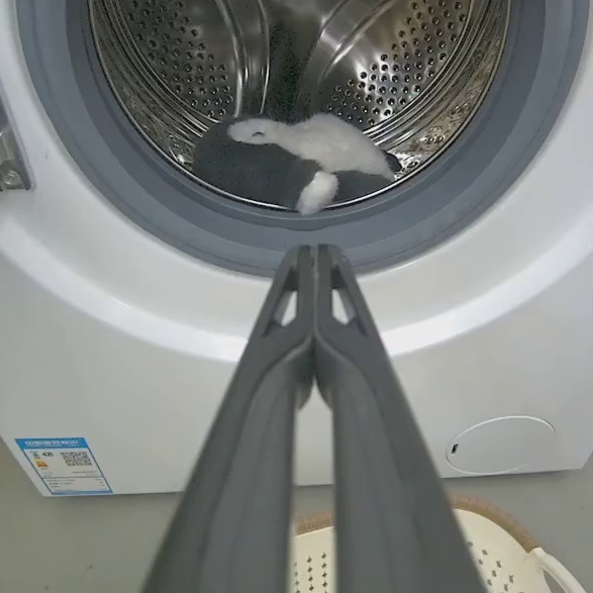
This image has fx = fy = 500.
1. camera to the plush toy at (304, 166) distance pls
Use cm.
47.4 cm from the camera.
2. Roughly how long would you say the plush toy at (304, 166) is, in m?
About 0.188 m, I think.
